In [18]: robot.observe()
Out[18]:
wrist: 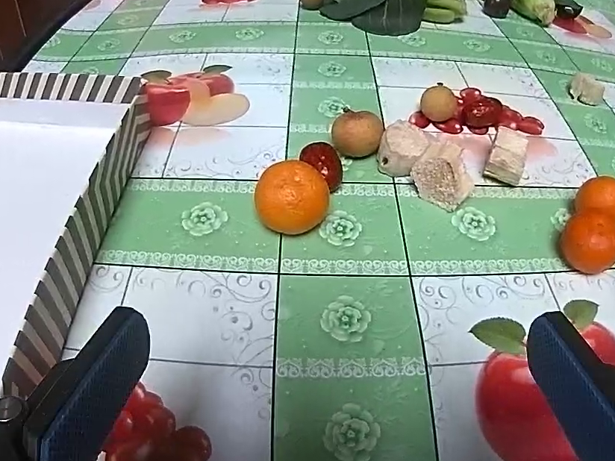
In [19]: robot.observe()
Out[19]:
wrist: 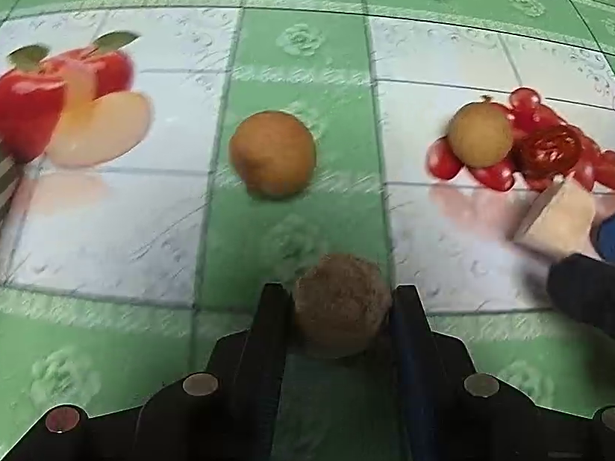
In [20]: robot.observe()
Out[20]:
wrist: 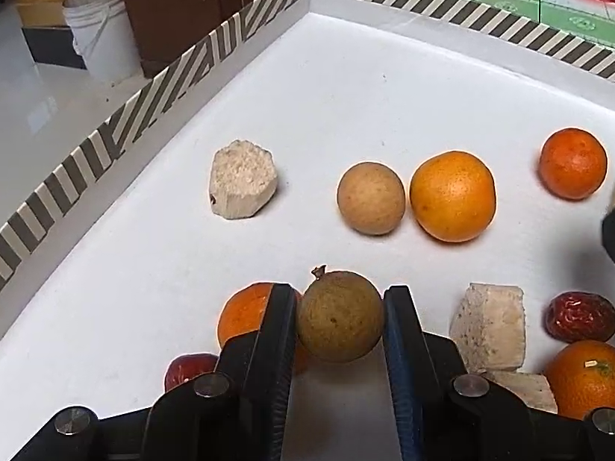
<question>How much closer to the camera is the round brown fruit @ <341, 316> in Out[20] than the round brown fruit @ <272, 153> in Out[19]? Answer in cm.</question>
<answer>2.6</answer>
